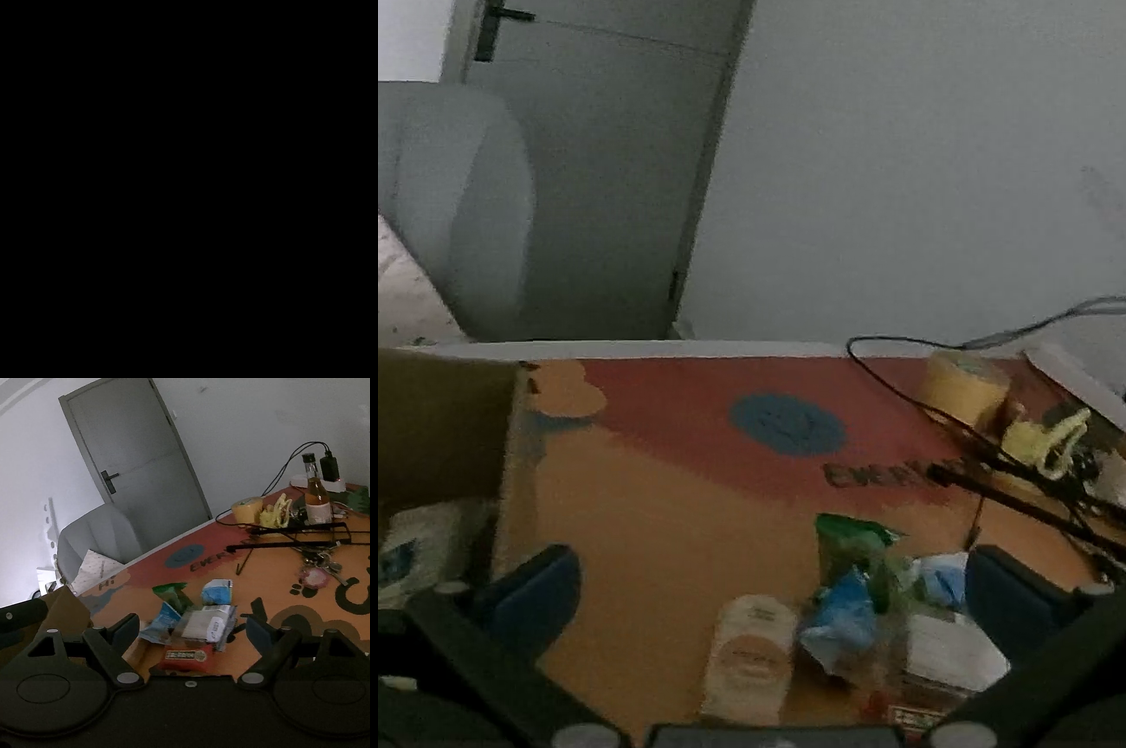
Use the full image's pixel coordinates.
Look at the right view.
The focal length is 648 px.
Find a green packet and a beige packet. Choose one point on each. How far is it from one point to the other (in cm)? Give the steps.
Green packet: at (852, 539), depth: about 34.3 cm
Beige packet: at (753, 657), depth: about 27.6 cm
Difference in the image plane: about 6.6 cm
Depth difference = 34.3 - 27.6 = 6.7 cm
Distance = sqrt(difference in the image plane^2 + depth difference^2) = sqrt(6.6^2 + 6.7^2) = 9.4 cm
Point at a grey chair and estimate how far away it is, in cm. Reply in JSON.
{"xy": [394, 210], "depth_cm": 88.9}
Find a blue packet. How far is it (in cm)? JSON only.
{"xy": [844, 604], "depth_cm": 31.4}
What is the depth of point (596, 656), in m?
0.281
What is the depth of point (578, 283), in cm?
204.3
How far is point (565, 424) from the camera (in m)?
0.439
